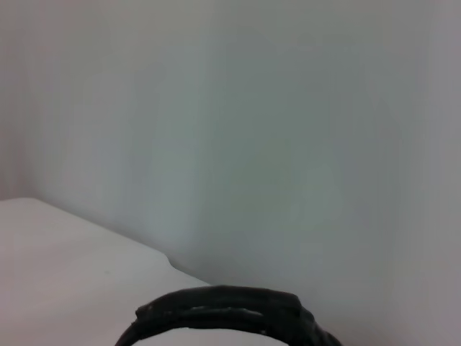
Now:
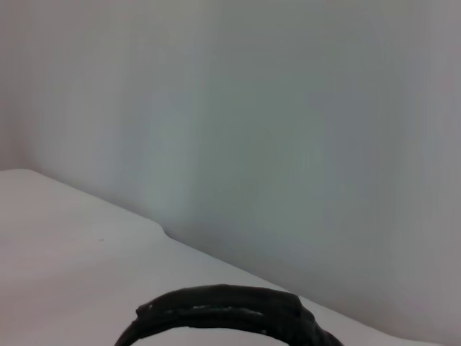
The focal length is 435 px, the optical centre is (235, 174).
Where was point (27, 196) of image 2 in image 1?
[31, 226]
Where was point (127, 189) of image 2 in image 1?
[131, 218]
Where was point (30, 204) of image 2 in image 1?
[34, 234]
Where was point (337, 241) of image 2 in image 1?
[344, 273]
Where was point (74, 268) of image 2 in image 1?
[80, 303]
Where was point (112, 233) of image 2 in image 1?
[117, 265]
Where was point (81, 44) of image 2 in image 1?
[85, 75]
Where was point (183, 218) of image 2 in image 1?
[187, 248]
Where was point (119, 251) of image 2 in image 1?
[124, 283]
